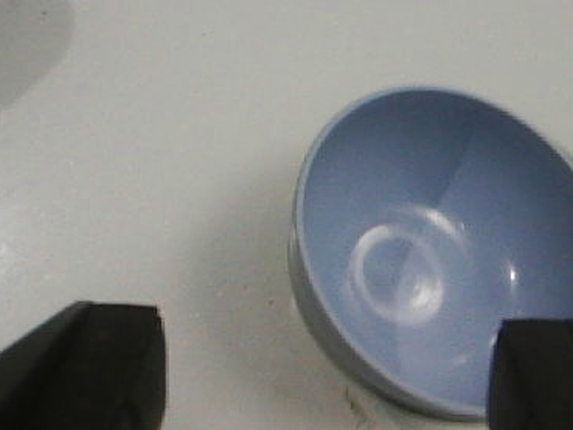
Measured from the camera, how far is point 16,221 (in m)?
0.363

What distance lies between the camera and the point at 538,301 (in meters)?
0.320

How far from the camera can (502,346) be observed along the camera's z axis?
106 millimetres

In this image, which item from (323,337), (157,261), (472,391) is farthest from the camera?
(157,261)

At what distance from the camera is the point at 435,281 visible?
335mm

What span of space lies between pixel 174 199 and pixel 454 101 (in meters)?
0.141

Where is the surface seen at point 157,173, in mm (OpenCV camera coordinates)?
(-62, -20, 371)

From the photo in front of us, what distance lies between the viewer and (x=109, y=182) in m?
0.370

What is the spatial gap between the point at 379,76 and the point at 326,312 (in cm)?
18.0

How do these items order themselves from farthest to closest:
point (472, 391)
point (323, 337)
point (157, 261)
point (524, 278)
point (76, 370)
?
1. point (157, 261)
2. point (524, 278)
3. point (472, 391)
4. point (323, 337)
5. point (76, 370)

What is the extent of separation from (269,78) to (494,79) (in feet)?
0.383

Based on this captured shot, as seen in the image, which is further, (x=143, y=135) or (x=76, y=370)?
(x=143, y=135)

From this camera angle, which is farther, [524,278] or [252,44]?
[252,44]

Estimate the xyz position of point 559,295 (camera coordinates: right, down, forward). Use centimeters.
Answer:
(11.4, 3.4, 31.2)

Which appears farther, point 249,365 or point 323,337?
point 249,365

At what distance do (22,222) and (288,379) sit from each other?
0.143 meters

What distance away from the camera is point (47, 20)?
40.3cm

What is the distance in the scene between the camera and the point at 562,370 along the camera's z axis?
0.097 meters

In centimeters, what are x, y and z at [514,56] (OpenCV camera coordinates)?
(12.0, -8.3, 39.2)

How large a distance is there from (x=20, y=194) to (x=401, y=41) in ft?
0.669

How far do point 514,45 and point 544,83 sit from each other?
0.086 ft

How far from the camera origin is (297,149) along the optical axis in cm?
37.5

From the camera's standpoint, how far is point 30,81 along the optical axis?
39.0 centimetres
